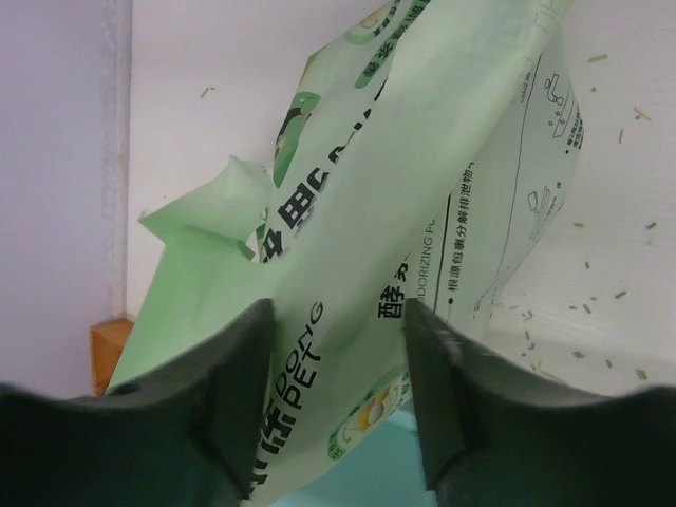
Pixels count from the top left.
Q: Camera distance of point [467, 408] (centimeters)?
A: about 7.0 cm
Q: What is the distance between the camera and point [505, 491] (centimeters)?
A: about 6.1 cm
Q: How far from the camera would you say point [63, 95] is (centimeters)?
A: about 45.0 cm
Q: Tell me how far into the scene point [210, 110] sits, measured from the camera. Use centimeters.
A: about 42.7 cm
